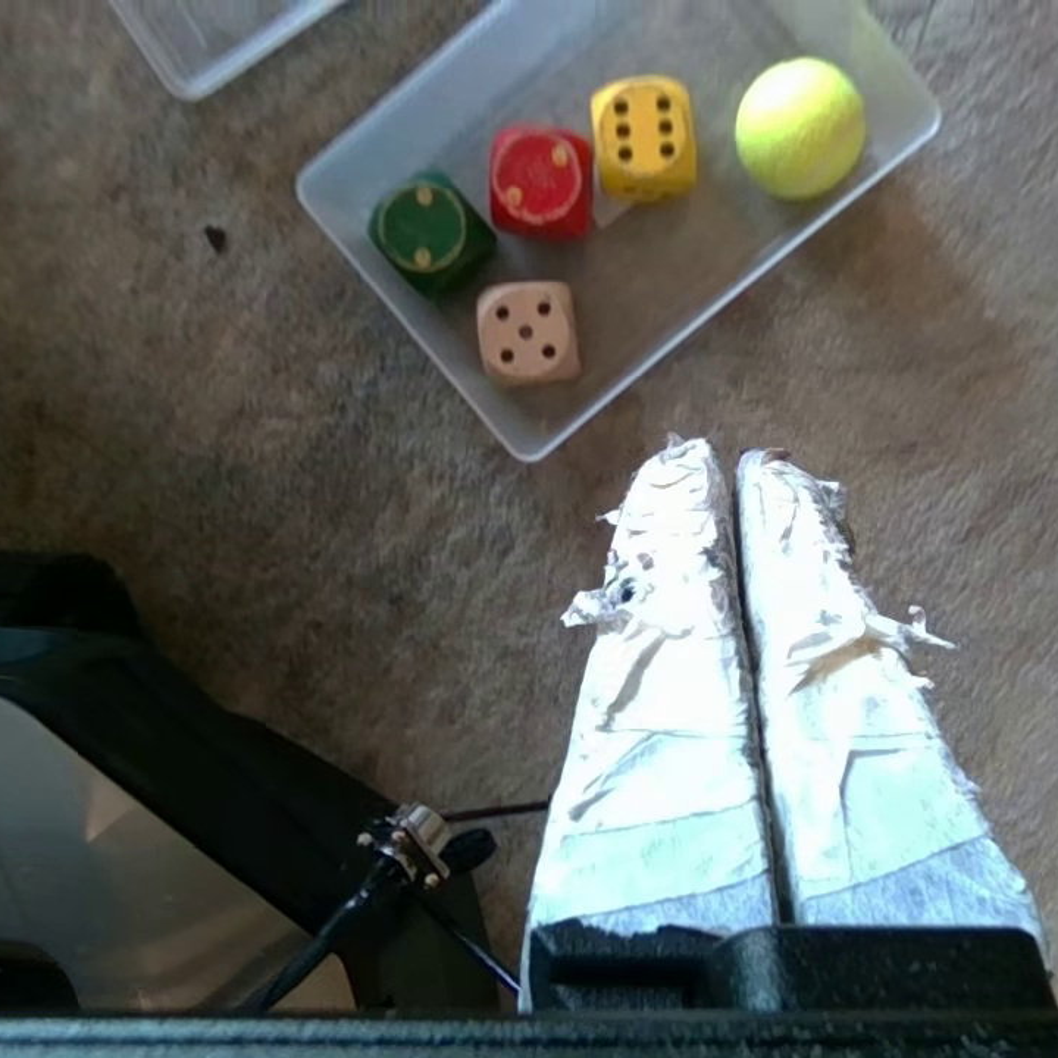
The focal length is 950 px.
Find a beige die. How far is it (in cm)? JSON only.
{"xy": [526, 332], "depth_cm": 49.4}
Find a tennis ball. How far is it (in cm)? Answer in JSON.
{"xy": [800, 127], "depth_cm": 46.7}
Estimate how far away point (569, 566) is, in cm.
56.0
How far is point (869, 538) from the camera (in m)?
0.553
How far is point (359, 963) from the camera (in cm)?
35.5
